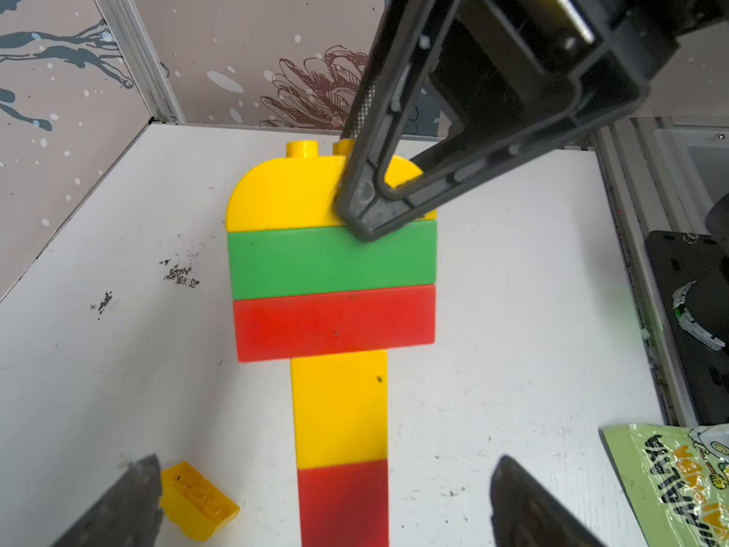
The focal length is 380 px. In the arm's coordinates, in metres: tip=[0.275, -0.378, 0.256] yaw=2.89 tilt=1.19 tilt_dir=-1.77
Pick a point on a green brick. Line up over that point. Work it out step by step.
Green brick: pixel (285, 263)
Spot straight below the gripper: (340, 506)
Error right in the picture ≈ -0.008 m
Error up in the picture ≈ 0.047 m
Picture right, in the arm's axes = (cos(yaw), sin(yaw)) = (cos(2.89), sin(2.89)) = (-0.969, 0.249)
Picture up, in the arm's axes = (-sin(yaw), cos(yaw)) = (-0.249, -0.969)
Move = error right × picture right + error up × picture up = -0.008 × (-0.969, 0.249) + 0.047 × (-0.249, -0.969) = (-0.004, -0.048) m
New position = tip + move = (0.275, -0.378) + (-0.004, -0.048) = (0.271, -0.426) m
Length of the move = √((-0.004)² + (-0.048)²) = 0.048 m
Lined up before moving (within 0.02 m)? 0.048 ≥ 0.02, so no
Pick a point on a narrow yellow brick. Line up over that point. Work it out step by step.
Narrow yellow brick: pixel (342, 382)
Spot straight below the gripper: (340, 506)
Error right in the picture ≈ 0.004 m
Error up in the picture ≈ 0.027 m
Picture right, in the arm's axes = (cos(yaw), sin(yaw)) = (cos(2.89), sin(2.89)) = (-0.969, 0.249)
Picture up, in the arm's axes = (-sin(yaw), cos(yaw)) = (-0.249, -0.969)
Move = error right × picture right + error up × picture up = 0.004 × (-0.969, 0.249) + 0.027 × (-0.249, -0.969) = (-0.011, -0.025) m
New position = tip + move = (0.275, -0.378) + (-0.011, -0.025) = (0.264, -0.403) m
Length of the move = √((-0.011)² + (-0.025)²) = 0.027 m
Lined up before moving (within 0.02 m)? 0.027 ≥ 0.02, so no
